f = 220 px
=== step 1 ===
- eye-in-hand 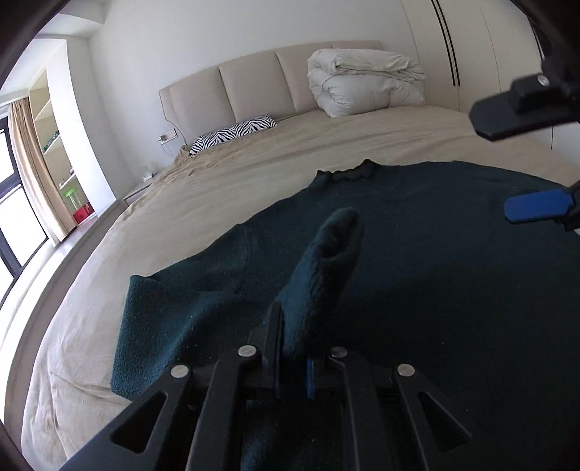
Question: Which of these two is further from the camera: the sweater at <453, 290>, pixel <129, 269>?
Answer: Pixel <129, 269>

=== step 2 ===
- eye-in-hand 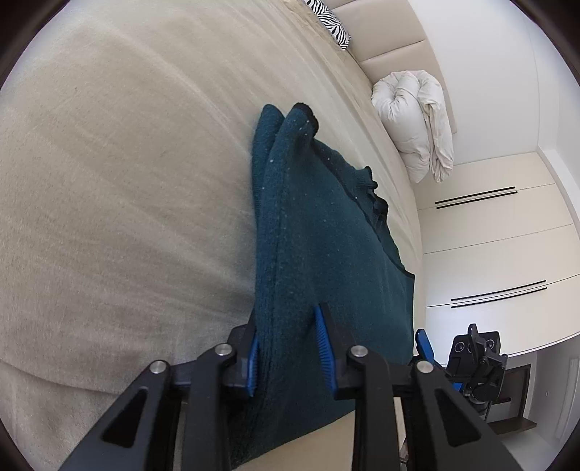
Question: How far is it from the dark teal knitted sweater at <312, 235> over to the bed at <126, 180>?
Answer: 121 mm

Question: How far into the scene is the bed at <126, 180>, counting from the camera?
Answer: 67 mm

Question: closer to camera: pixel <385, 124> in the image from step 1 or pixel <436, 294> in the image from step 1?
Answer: Pixel <436, 294> in the image from step 1

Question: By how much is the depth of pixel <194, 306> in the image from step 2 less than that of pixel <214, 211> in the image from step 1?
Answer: 301 mm

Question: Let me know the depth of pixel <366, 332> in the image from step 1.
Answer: 148 mm

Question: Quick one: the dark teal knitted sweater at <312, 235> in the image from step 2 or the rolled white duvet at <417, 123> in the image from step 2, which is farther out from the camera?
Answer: The rolled white duvet

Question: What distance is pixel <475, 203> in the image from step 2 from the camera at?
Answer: 1525 mm

